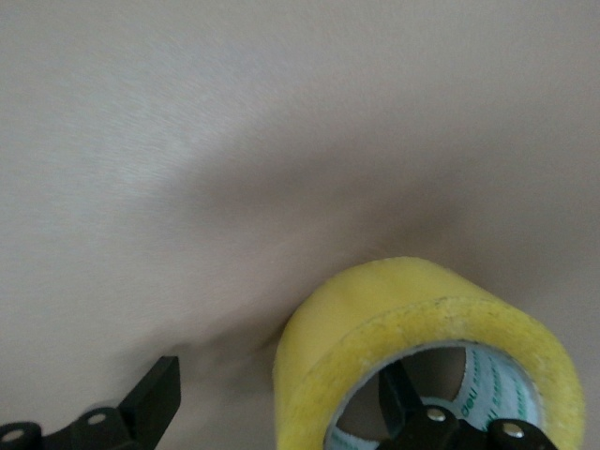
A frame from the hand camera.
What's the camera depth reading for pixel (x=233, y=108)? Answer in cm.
14.2 cm
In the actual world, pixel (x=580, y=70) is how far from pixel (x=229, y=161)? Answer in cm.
15.4 cm
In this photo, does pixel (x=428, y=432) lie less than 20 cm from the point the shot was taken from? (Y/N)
Y
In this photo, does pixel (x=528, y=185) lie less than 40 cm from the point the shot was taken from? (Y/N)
Y
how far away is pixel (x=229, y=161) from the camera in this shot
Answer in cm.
14.6 cm
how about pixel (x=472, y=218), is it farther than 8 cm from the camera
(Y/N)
Y
